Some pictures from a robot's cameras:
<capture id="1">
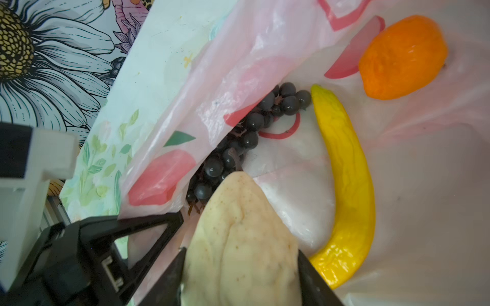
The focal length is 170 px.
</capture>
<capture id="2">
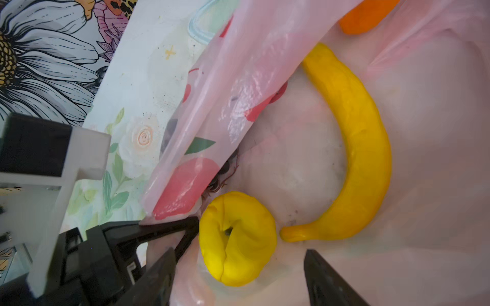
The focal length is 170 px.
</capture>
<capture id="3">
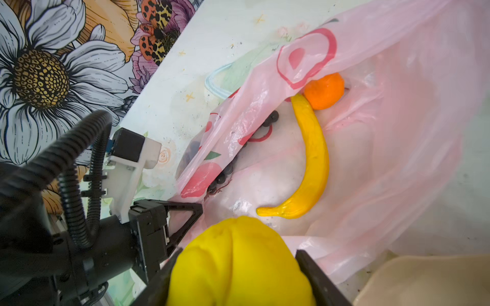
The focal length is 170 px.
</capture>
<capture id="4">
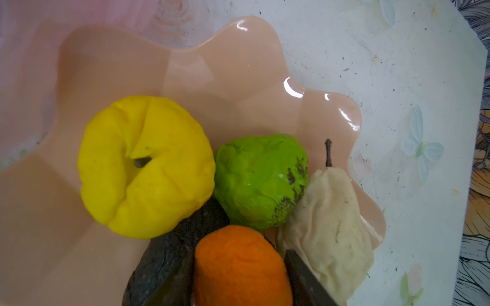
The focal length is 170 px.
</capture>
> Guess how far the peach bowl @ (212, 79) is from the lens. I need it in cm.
12.9 centimeters
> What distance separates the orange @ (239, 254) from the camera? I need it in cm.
7.7 centimeters
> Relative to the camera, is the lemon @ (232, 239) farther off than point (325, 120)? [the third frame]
Nope
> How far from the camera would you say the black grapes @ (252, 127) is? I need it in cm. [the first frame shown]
17.0 centimeters
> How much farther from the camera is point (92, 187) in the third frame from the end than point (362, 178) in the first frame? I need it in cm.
16.4 centimeters
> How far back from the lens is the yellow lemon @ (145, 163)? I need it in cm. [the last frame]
7.6 centimeters
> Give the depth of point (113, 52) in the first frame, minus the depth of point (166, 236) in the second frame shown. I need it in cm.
21.5 centimeters
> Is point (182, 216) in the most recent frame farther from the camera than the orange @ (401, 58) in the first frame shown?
Nope
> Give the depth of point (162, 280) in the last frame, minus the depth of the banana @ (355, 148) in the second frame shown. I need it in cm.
-3.2 centimeters
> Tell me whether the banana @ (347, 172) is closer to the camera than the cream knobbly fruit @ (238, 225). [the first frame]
Nope
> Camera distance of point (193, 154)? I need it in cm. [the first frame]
12.8 centimeters
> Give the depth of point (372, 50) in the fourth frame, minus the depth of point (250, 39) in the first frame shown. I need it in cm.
15.4 centimeters
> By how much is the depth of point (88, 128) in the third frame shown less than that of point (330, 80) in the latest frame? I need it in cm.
14.4 centimeters
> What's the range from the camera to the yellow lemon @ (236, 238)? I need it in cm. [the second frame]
13.7 centimeters
